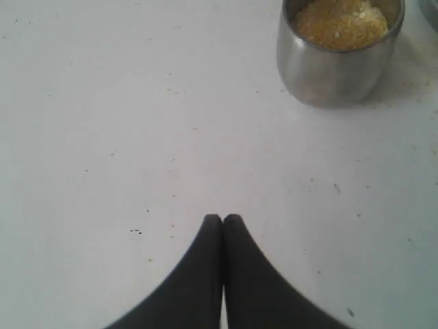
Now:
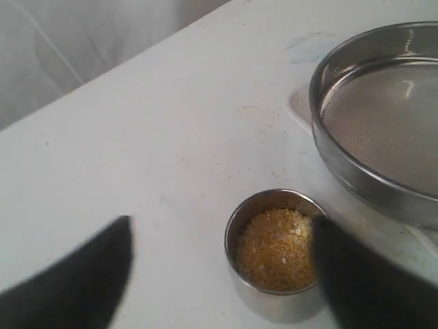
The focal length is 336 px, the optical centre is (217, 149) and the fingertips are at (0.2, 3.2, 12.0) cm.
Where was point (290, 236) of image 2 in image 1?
[351, 17]
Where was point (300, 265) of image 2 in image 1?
[352, 41]
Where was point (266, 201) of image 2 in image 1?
out of view
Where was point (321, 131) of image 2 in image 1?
out of view
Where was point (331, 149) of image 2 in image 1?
out of view
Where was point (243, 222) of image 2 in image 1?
[305, 0]
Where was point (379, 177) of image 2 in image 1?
out of view
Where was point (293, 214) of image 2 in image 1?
[362, 2]
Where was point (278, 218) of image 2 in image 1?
[345, 2]
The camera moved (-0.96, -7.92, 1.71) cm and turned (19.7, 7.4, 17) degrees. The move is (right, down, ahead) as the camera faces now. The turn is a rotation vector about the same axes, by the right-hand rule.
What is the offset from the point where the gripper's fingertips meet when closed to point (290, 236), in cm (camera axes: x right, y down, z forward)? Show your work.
Same point in image 1: (351, 17)
Lens distortion: small
With the camera's turn undone = (351, 17) rotated by (-19.7, -7.4, -17) degrees = (272, 117)
Disparity in y = 117 - 236 = -119 px
Pixels from centre = 117 - 149 = -32 px
Depth = (focal length · move down - pixels from centre · move ahead) / disparity = (336 · (-7.92) - (-32) · 1.71) / (-119) = (-2661.12 - (-54.72)) / (-119) = -2606.4 / (-119) = 21.9 cm
Right of the camera = (x - centre x) · depth / focal length = (290 - 217) · 21.9 / 336 = 4.8 cm
Down from the camera = (y - centre y) · depth / focal length = (236 - 149) · 21.9 / 336 = 5.7 cm
From the fingertips = (right, down, depth) - fingertips = (4.8, 5.7, 21.9) - (0.2, 3.2, 12.0) = (4.6, 2.5, 9.9) cm
Between the fingers? no
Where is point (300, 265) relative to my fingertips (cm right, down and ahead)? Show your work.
Same point in image 1: (352, 41)
Lens distortion: small
With the camera's turn undone = (352, 41) rotated by (-19.7, -7.4, -17) degrees = (280, 135)
Disparity in y = 135 - 265 = -130 px
Pixels from centre = 135 - 149 = -14 px
Depth = (focal length · move down - pixels from centre · move ahead) / disparity = (336 · (-7.92) - (-14) · 1.71) / (-130) = (-2661.12 - (-23.94)) / (-130) = -2637.18 / (-130) = 20.3 cm
Right of the camera = (x - centre x) · depth / focal length = (300 - 217) · 20.3 / 336 = 5.0 cm
Down from the camera = (y - centre y) · depth / focal length = (265 - 149) · 20.3 / 336 = 7.0 cm
From the fingertips = (right, down, depth) - fingertips = (5.0, 7.0, 20.3) - (0.2, 3.2, 12.0) = (4.8, 3.8, 8.3) cm
Between the fingers? no
